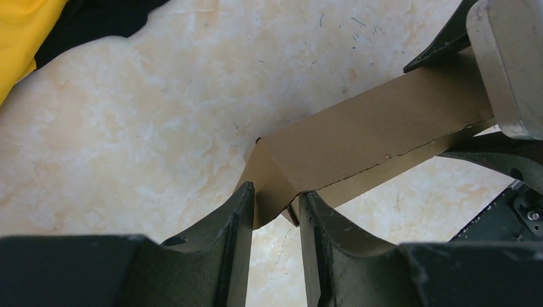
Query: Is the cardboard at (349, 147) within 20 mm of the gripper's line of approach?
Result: No.
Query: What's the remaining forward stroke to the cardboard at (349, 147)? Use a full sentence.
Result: Depth-wise, along the approach, the cardboard at (349, 147) lies in front of the fingers by 0.021 m.
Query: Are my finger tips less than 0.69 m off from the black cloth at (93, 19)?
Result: Yes.
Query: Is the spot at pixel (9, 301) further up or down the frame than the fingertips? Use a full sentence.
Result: In the frame, the spot at pixel (9, 301) appears further down.
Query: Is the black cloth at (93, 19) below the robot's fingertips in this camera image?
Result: No.
